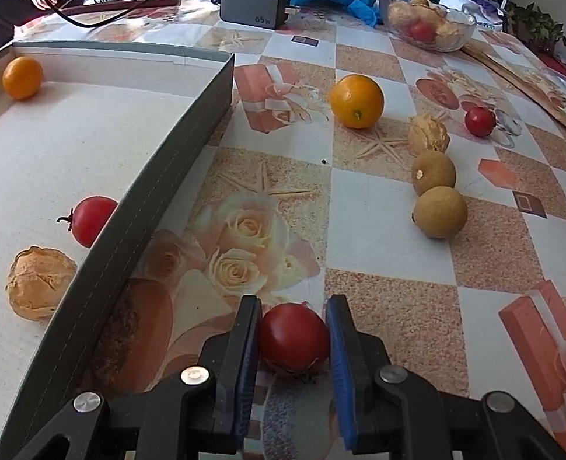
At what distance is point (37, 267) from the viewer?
4.12 inches

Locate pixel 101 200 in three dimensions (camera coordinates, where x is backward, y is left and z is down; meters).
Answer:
(-0.132, 0.074, -0.011)

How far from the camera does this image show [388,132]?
0.735 feet

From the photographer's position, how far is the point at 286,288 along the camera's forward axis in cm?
14.3

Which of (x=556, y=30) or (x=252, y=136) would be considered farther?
(x=556, y=30)

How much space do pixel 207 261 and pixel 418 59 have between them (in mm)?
316

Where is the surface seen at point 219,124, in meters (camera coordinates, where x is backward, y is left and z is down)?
(-0.207, 0.038, -0.063)

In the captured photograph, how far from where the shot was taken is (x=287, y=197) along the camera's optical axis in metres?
0.175

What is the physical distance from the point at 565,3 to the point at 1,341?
2542 millimetres

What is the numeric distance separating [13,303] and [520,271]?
0.763 feet

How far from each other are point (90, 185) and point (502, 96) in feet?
1.236

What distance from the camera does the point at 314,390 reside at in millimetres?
117

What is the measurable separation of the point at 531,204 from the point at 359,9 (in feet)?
1.022

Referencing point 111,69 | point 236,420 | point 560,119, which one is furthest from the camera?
point 560,119

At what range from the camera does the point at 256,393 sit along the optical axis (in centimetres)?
11.4

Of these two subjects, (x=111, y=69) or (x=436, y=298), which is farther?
(x=111, y=69)

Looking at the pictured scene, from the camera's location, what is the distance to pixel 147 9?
1.157 ft

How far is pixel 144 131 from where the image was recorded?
19.3 centimetres

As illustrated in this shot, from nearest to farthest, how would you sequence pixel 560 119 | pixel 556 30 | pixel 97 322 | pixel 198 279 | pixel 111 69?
pixel 97 322, pixel 198 279, pixel 111 69, pixel 560 119, pixel 556 30

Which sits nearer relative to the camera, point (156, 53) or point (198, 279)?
point (198, 279)

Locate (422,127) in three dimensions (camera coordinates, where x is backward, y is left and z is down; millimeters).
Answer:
(-194, -82, -60)

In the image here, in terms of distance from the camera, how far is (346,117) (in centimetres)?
20.8

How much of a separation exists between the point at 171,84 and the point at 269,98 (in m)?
0.067
